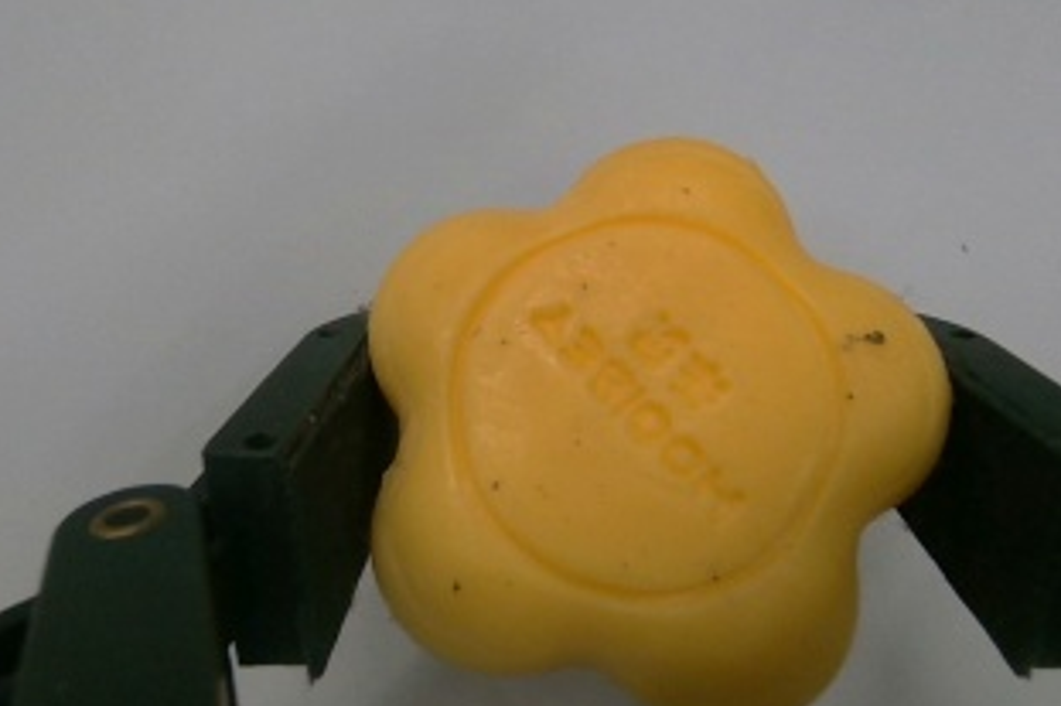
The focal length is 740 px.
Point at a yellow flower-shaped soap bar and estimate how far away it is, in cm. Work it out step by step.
Location: (670, 393)
Opposite edges: (372, 350), (911, 487)
Span in pixels = √((911 − 372)² + (487 − 350)²) = 556 px
True span ≈ 5.7 cm
Depth = focal length × true span ÷ span in pixels = 740 × 5.7 ÷ 556 = 7.6 cm
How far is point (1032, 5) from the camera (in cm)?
16.6
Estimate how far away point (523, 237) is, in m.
0.078
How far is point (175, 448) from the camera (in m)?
0.131
